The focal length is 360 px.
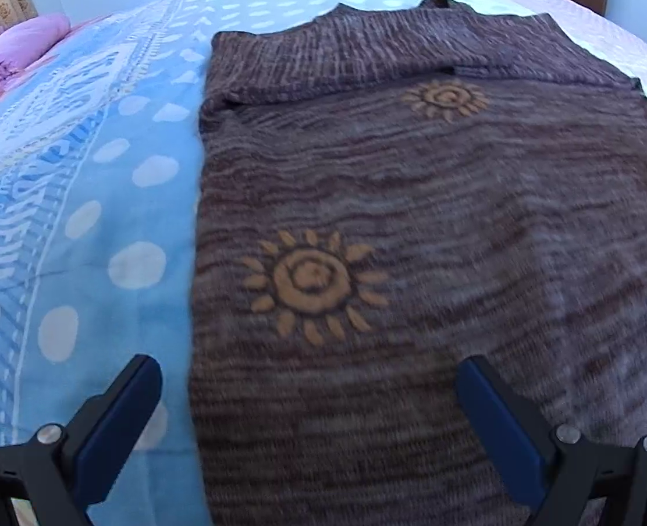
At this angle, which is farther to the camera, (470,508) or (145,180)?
(145,180)

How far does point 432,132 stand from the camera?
0.18 meters

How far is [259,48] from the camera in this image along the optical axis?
0.924 ft

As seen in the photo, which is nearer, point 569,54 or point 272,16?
point 569,54

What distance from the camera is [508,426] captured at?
0.07 metres

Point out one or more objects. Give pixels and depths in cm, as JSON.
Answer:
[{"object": "blue dotted blanket", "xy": [43, 233], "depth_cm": 17.2}]

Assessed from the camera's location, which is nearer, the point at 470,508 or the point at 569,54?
the point at 470,508

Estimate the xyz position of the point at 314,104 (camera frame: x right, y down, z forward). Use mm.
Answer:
(-5, -105, 219)

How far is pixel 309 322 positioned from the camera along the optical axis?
0.13 meters

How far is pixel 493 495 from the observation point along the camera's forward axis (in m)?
0.09

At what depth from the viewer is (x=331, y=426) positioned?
0.350 ft

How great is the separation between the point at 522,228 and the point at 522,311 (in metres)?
0.04

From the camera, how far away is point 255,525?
0.295ft

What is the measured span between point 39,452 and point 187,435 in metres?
0.06

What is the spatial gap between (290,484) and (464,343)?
76 millimetres

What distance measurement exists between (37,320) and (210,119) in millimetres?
159

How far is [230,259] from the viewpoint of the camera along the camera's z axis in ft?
0.47

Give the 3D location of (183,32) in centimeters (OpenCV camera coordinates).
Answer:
(-19.2, -32.3, 39.3)
